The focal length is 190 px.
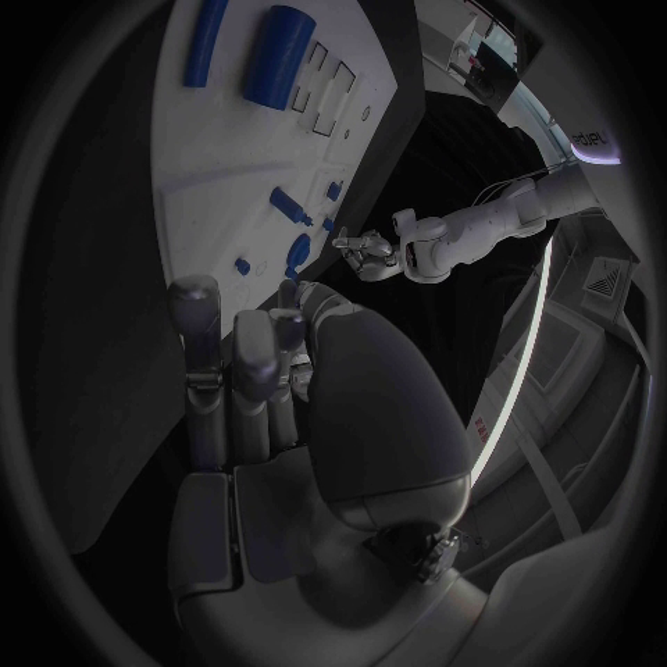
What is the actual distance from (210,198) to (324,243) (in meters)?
0.39

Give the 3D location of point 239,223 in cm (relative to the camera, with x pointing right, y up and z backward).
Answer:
(-8.4, 8.4, -15.4)

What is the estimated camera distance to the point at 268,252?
0.23 metres

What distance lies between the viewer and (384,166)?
18.90 inches

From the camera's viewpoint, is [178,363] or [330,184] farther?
[330,184]

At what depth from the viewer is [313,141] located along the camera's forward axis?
0.576ft

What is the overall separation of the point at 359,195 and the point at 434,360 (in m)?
0.82

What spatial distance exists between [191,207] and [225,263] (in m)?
0.07

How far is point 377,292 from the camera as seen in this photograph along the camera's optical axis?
35.34 inches

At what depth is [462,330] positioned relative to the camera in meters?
0.95

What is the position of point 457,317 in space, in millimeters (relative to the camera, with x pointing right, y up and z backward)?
(748, 73, -931)

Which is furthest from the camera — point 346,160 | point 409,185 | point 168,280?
point 409,185

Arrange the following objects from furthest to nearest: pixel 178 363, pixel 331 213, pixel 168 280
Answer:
pixel 331 213 > pixel 178 363 > pixel 168 280

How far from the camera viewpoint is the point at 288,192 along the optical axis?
0.19m

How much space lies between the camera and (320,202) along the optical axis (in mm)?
281

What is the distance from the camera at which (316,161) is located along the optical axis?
0.681 ft

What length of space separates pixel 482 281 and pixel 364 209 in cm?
89.5

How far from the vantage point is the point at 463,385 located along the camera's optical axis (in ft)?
3.28

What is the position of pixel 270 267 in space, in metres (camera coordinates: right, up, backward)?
(-0.095, 0.086, -0.290)

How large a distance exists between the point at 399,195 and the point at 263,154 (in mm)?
971

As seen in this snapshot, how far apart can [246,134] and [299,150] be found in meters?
0.08

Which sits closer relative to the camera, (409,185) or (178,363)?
(178,363)

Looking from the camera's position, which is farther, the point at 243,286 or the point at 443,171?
the point at 443,171
